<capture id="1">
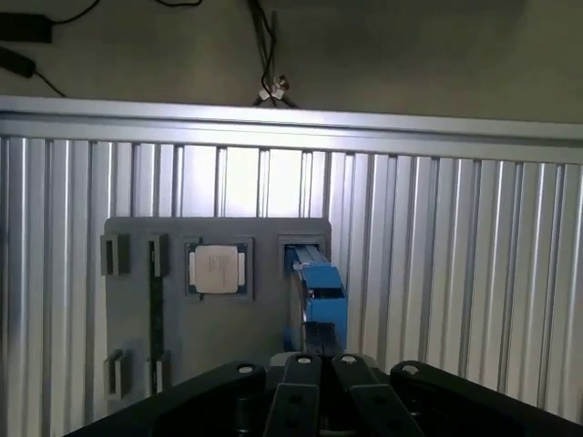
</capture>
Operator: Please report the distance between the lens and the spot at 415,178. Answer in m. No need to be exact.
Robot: 0.33 meters
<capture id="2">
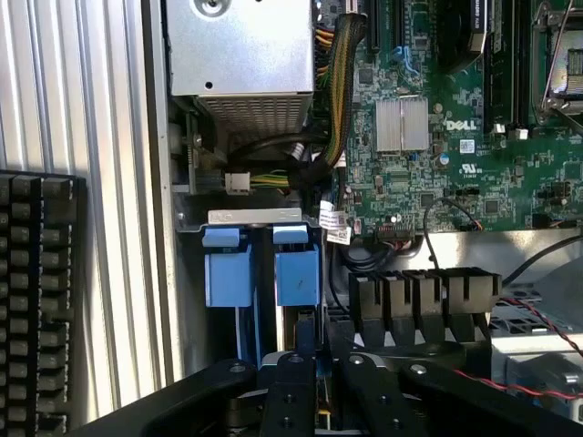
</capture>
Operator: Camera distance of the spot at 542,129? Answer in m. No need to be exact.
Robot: 0.31 meters
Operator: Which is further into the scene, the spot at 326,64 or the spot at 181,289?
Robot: The spot at 326,64
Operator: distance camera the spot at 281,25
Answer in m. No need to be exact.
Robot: 0.15 meters
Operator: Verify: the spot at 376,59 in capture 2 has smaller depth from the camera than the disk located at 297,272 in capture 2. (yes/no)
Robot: No
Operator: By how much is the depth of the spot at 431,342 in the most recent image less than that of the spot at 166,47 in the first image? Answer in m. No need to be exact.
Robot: 0.89 meters
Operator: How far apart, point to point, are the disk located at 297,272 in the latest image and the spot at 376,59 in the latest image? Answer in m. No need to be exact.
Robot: 0.22 meters
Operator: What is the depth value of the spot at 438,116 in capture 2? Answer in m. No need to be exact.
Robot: 0.31 meters
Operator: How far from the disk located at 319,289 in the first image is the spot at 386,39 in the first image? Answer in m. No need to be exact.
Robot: 1.18 meters
